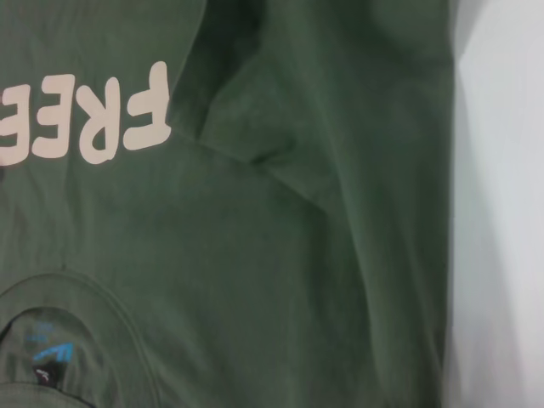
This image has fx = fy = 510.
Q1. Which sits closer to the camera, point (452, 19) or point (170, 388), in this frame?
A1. Point (452, 19).

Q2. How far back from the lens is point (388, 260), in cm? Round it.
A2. About 21 cm.

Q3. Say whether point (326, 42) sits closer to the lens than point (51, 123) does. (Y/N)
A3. Y.

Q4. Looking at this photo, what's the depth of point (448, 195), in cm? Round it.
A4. About 21 cm.

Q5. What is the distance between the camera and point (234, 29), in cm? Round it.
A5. About 26 cm.

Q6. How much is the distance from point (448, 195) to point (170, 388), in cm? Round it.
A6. About 17 cm.

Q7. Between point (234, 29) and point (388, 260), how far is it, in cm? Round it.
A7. About 14 cm.

